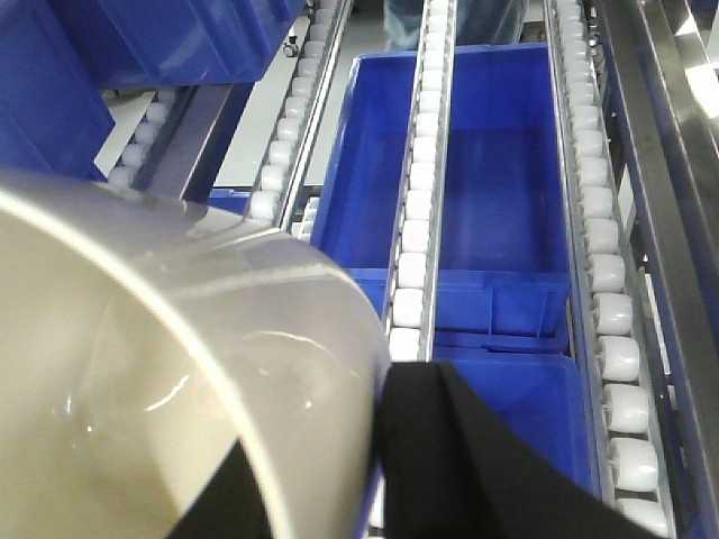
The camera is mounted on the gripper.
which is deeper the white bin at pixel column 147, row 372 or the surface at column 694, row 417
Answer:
the surface at column 694, row 417
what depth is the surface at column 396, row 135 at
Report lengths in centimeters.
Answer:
around 105.2 centimeters
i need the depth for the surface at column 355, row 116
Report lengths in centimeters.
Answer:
around 97.2 centimeters
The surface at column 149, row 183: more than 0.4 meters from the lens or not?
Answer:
yes
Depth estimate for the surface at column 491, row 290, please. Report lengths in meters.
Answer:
around 0.711 meters
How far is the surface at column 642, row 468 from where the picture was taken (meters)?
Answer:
around 0.346 meters
